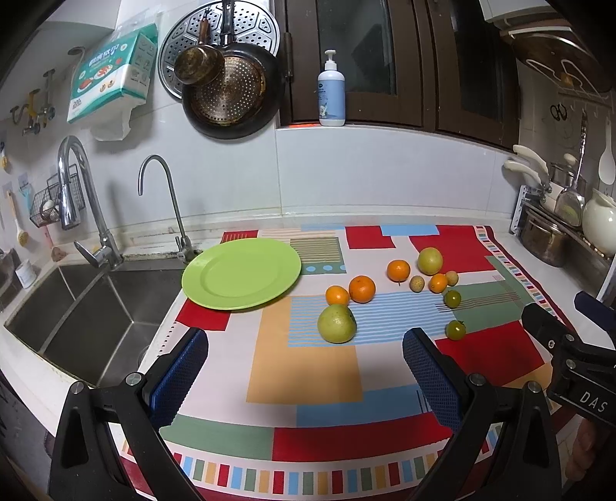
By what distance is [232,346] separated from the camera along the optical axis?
0.942 ft

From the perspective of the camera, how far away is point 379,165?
0.490 m

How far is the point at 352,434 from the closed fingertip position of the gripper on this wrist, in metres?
0.154

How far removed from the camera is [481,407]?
0.047 meters

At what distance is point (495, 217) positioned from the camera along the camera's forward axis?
53.5 centimetres

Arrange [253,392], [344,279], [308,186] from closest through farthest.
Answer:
[253,392]
[344,279]
[308,186]

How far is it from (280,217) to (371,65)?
0.457m

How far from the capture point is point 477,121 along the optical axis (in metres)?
0.451

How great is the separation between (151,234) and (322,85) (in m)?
0.580

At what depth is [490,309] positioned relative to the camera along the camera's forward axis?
0.304 meters

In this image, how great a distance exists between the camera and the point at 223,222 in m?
0.551

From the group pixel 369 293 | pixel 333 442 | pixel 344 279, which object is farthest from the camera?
pixel 344 279

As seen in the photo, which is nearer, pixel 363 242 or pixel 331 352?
pixel 331 352

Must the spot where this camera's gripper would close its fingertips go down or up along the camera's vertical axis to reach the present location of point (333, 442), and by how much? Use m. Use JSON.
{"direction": "down", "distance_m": 0.140}

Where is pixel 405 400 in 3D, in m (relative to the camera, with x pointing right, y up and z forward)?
(0.109, -0.152, 0.209)

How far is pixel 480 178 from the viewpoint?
1.591 ft

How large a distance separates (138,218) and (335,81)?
622 mm

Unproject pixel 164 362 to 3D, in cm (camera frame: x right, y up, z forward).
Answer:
(-5.4, -3.9, 7.4)

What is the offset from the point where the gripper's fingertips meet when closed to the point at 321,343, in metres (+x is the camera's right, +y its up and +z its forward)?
(0.021, -0.070, 0.160)

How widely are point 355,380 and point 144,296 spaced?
1.861ft

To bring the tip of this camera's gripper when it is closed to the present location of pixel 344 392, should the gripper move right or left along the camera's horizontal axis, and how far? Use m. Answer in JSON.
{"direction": "right", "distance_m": 0.043}

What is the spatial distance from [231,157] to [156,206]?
25.4 centimetres

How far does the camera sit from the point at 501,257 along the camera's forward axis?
1.412 feet

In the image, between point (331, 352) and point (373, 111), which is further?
point (373, 111)

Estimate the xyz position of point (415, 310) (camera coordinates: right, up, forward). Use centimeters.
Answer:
(16.8, -7.3, 32.8)

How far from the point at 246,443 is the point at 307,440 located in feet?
0.199

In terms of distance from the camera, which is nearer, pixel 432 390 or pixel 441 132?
pixel 432 390
